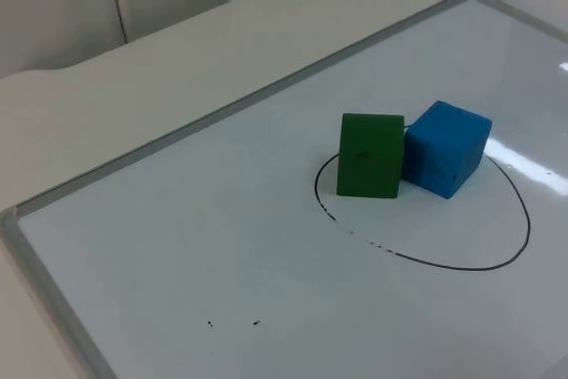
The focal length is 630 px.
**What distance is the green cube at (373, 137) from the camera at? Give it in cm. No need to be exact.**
50 centimeters

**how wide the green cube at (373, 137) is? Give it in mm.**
49 millimeters

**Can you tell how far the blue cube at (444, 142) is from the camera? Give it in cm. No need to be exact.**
50 centimeters

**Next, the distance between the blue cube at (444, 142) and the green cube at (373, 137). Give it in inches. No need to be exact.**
2 inches

